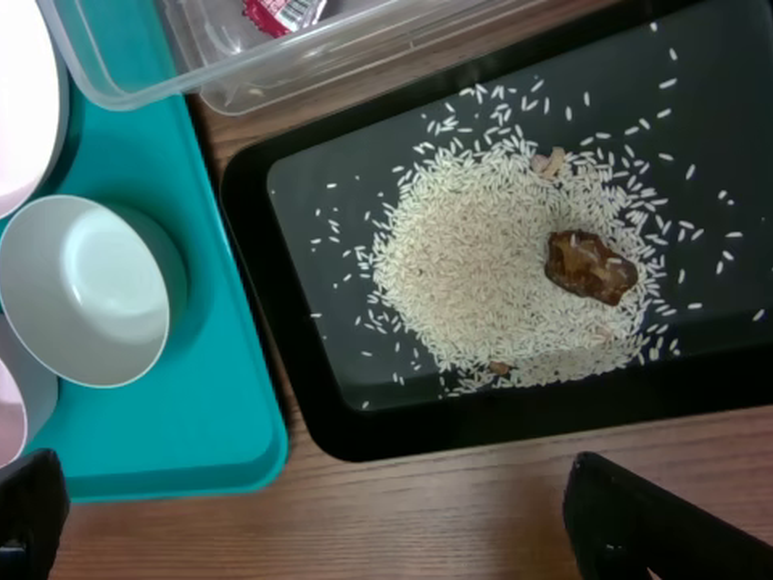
Q: How far in front of the end effector tip, along its axis, is the black tray seen at column 765, row 372?
A: roughly 5.5 inches
Q: does the tool need to go right to center on the teal tray seen at column 173, row 435
Answer yes or no.
A: no
Q: Tell the distance of the fingers tips to the bowl seen at column 89, row 268.
A: roughly 12.0 inches
Q: how far forward along the approach axis is the teal tray seen at column 173, row 435 relative to the finger tips
A: roughly 9.2 inches
